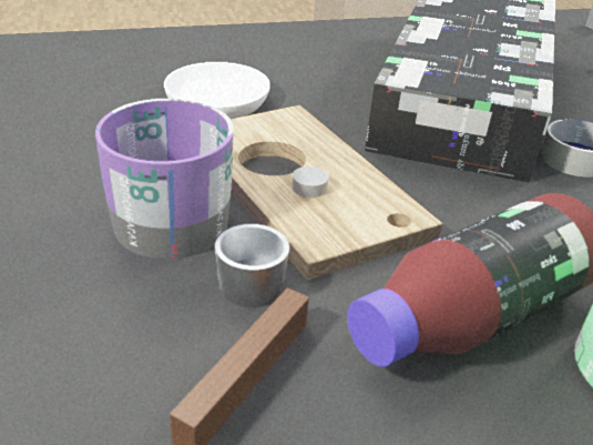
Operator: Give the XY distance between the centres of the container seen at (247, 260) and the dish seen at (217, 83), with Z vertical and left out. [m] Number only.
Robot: 0.215
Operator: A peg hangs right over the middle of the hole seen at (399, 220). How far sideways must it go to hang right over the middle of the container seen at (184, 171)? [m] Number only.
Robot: 0.129
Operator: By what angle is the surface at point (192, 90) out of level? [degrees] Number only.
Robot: 0
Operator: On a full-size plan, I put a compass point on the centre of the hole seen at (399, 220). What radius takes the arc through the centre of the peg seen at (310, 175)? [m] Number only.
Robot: 0.057
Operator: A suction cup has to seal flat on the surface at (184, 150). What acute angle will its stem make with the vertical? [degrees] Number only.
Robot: 87
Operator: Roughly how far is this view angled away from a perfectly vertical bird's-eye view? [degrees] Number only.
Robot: 55
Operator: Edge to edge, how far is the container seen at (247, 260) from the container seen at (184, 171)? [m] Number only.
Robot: 0.019
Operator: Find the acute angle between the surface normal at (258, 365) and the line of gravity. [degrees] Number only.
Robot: 90
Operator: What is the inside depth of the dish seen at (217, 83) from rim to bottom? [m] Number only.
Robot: 0.011
